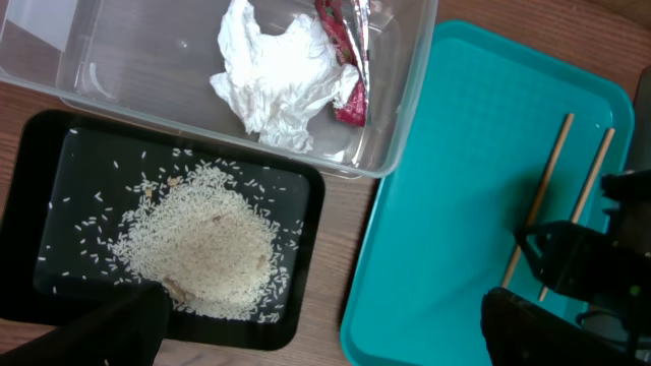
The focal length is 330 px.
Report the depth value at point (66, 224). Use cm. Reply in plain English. The estimated depth of point (66, 224) from the camera is 32 cm.
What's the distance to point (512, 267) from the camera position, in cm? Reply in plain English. From where the picture was taken, point (512, 267) is about 41 cm away.
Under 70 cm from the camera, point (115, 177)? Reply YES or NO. YES
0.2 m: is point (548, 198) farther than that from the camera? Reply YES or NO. YES
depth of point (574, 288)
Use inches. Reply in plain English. In camera coordinates, point (574, 288) has a depth of 12 in.
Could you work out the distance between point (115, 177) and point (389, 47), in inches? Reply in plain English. A string stretched from point (115, 177) to point (389, 47) would measure 13 in.
